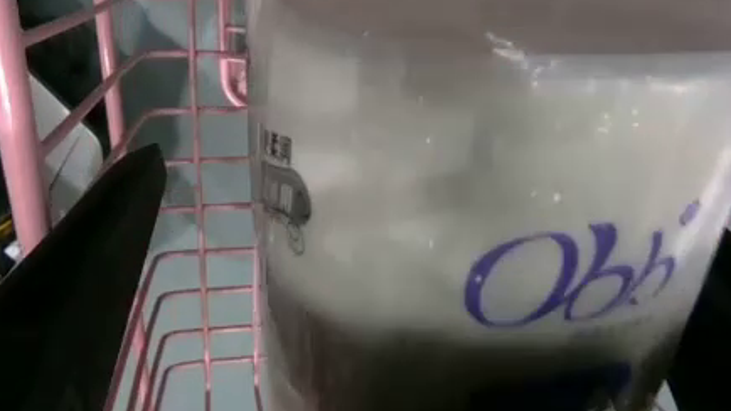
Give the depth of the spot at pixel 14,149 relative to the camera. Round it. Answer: ~12 centimetres
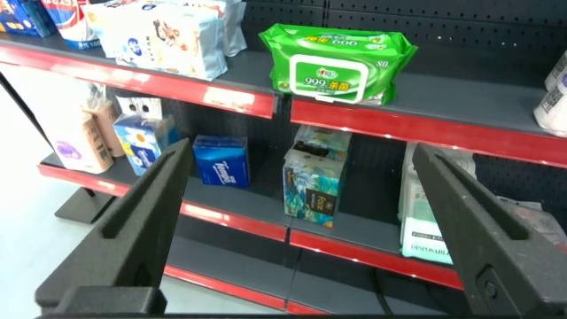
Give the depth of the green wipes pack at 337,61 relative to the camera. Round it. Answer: ~42 centimetres
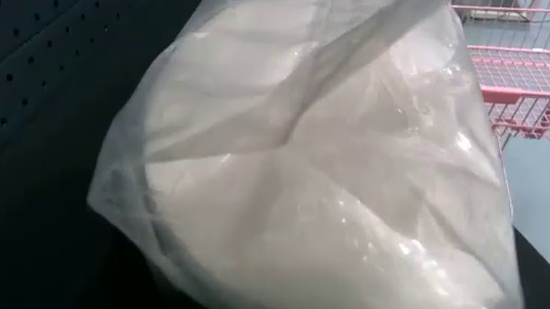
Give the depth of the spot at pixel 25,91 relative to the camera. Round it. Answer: ~30 centimetres
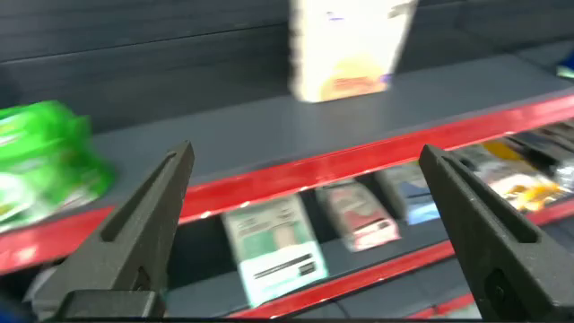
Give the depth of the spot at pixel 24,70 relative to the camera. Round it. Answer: ~48 centimetres
